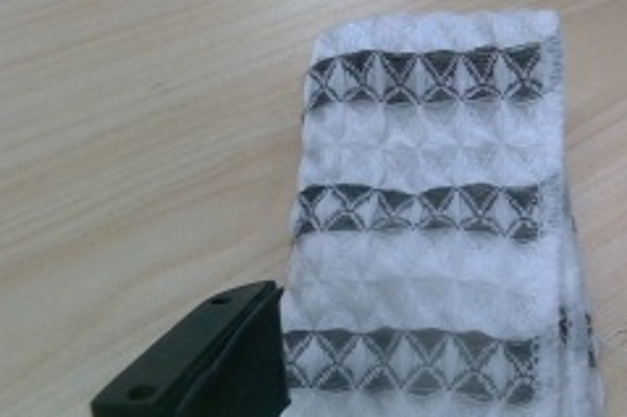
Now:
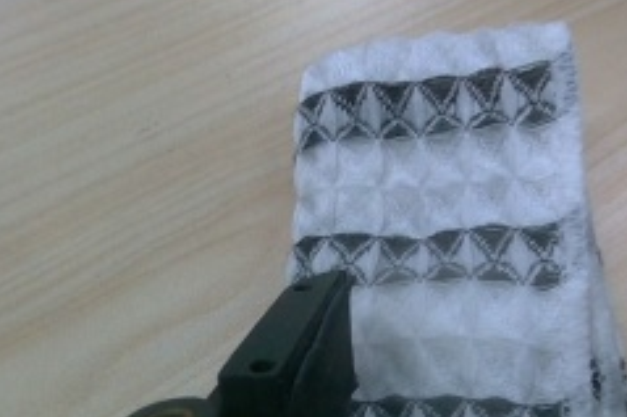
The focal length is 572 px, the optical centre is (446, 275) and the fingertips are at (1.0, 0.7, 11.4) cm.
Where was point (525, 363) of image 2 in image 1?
[502, 304]
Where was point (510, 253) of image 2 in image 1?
[494, 209]
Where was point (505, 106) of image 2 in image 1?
[497, 81]
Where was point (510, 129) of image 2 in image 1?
[500, 102]
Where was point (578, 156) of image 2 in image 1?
[559, 128]
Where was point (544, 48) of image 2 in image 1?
[535, 32]
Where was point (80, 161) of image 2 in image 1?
[97, 108]
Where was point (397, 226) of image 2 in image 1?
[394, 182]
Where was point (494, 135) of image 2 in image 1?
[486, 106]
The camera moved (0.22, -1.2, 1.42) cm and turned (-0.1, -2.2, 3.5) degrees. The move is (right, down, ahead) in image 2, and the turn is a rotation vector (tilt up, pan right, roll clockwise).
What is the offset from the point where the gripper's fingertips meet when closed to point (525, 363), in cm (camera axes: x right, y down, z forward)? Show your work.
Same point in image 1: (502, 304)
Lens distortion: small
With the camera's turn undone = (502, 304) rotated by (0.1, 2.2, -3.5) degrees = (526, 299)
Shift in y = 299 − 363 = -64 px
Pixels from centre = 299 − 275 = 24 px
Depth = (focal length × move down − pixels from centre × move ahead) ÷ shift = (572 × (-1.2) − 24 × 1.42) ÷ (-64) = (-686.4 − 34.08) ÷ (-64) = -720.48 ÷ (-64) = 11.3 cm
Right of the camera = (x − centre x) × depth ÷ focal length = (525 − 446) × 11.3 ÷ 572 = 1.6 cm
Down from the camera = (y − centre y) × depth ÷ focal length = (363 − 275) × 11.3 ÷ 572 = 1.7 cm
From the fingertips = (right, down, depth) − fingertips = (1.6, 1.7, 11.3) − (1.0, 0.7, 11.4) = (0.6, 1.0, -0.1) cm
Would the fingertips close on that exact spot? yes
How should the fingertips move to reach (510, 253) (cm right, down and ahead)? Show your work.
Same point in image 1: (494, 209)
Lens distortion: small
With the camera's turn undone = (494, 209) rotated by (0.1, 2.2, -3.5) degrees = (512, 204)
Shift in y = 204 − 253 = -49 px
Pixels from centre = 204 − 275 = -71 px
Depth = (focal length × move down − pixels from centre × move ahead) ÷ shift = (572 × (-1.2) − (-71) × 1.42) ÷ (-49) = (-686.4 − (-100.82)) ÷ (-49) = -585.58 ÷ (-49) = 12.0 cm
Right of the camera = (x − centre x) × depth ÷ focal length = (510 − 446) × 12.0 ÷ 572 = 1.3 cm
Down from the camera = (y − centre y) × depth ÷ focal length = (253 − 275) × 12.0 ÷ 572 = -0.5 cm
From the fingertips = (right, down, depth) − fingertips = (1.3, -0.5, 12.0) − (1.0, 0.7, 11.4) = (0.3, -1.2, 0.6) cm
Would the fingertips close on that exact spot? maybe
